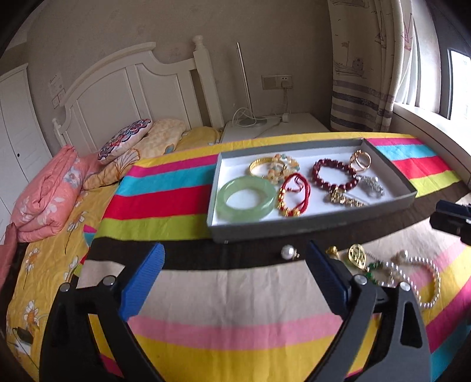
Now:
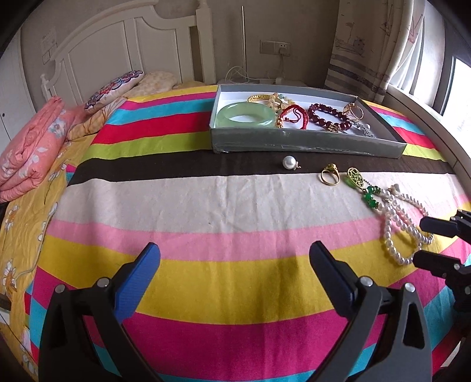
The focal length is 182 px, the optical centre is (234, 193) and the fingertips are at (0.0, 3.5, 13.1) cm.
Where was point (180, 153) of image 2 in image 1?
[184, 241]
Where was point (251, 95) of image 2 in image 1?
[253, 160]
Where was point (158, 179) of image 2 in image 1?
[166, 270]
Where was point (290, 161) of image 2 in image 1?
[288, 251]
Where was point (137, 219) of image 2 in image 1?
[151, 309]
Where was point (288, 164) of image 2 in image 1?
[286, 255]
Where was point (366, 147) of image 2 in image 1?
[372, 212]
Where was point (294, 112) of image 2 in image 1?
[296, 182]
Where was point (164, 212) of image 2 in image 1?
[173, 304]
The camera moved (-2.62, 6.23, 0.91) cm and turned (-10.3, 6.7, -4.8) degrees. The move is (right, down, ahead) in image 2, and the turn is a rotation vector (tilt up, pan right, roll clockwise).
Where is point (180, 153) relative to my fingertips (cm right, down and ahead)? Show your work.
In image 1: (184, 241)
Lens distortion: too large to triangulate
Depth by eye ~ 20.2 cm
Right of the camera ~ -6.4 cm
Down from the camera ~ -4.7 cm
From the fingertips = (right, down, depth) - fingertips = (-6.4, -4.7, 20.2) - (0.0, 3.5, 13.1) = (-6.4, -8.2, 7.1) cm
If I closed now, would that point be between the fingertips? no
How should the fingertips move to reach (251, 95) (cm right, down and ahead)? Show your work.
In image 1: (253, 160)
Lens distortion: too large to triangulate
Depth by eye ~ 28.8 cm
Right of the camera ~ 2.9 cm
Down from the camera ~ -17.4 cm
From the fingertips = (right, down, depth) - fingertips = (2.9, -17.4, 28.8) - (0.0, 3.5, 13.1) = (2.9, -20.9, 15.7) cm
If I closed now, would that point be between the fingertips? no
